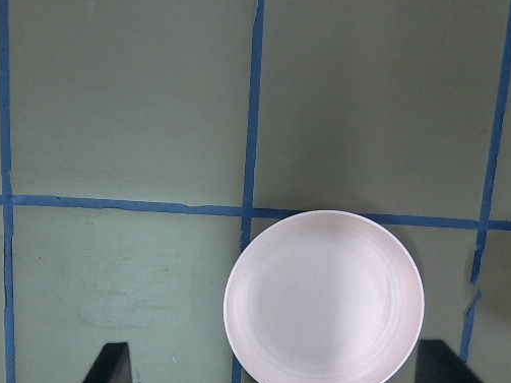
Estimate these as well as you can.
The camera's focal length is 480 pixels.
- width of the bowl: 19.9 cm.
